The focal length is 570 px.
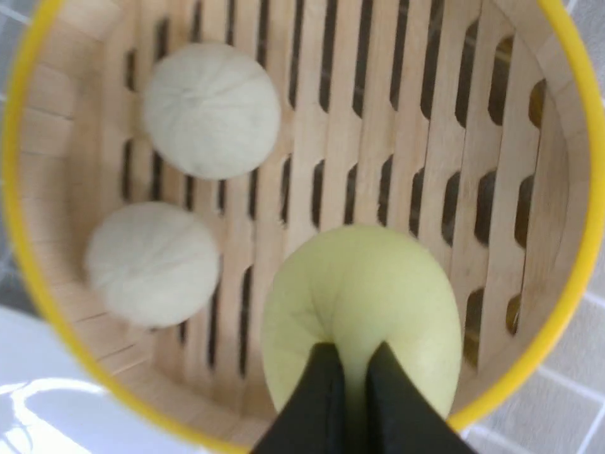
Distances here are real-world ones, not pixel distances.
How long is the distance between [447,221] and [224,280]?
0.329 ft

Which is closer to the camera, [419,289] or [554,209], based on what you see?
[419,289]

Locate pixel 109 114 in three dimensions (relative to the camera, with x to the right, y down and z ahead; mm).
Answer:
(-84, -49, 256)

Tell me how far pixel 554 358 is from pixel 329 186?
5.32 inches

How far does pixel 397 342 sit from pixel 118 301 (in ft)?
0.510

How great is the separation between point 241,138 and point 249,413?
0.388 feet

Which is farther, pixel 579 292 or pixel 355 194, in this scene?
pixel 355 194

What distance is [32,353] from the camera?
302 millimetres

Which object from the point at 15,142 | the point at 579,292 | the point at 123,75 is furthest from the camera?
the point at 123,75

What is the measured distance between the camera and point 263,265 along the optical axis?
251 millimetres

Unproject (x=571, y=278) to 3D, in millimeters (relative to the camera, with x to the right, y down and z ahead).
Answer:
(103, 20, 214)

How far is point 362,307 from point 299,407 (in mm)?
28

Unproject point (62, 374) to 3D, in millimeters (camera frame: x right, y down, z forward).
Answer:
(-125, 77, 304)

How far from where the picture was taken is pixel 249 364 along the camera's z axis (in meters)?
0.254

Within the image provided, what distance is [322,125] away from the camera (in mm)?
246

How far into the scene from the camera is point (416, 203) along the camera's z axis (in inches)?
9.43

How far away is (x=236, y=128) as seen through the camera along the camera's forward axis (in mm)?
238

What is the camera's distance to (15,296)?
12.68 inches

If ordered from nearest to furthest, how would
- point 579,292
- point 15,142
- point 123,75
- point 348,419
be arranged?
point 348,419 → point 579,292 → point 15,142 → point 123,75

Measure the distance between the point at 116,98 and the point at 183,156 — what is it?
0.044 meters

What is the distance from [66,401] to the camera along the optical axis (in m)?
0.305

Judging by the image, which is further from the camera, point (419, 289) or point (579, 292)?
point (579, 292)

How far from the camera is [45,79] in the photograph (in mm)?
238
